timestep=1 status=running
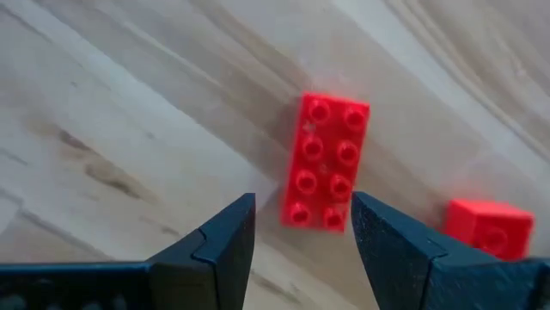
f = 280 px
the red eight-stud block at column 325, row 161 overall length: 6.3 centimetres
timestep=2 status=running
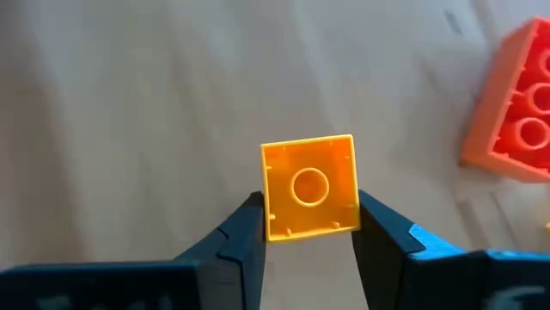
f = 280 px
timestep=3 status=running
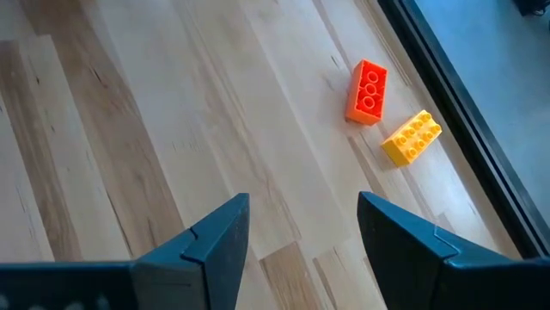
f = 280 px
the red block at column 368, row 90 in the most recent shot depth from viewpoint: 30.6 centimetres
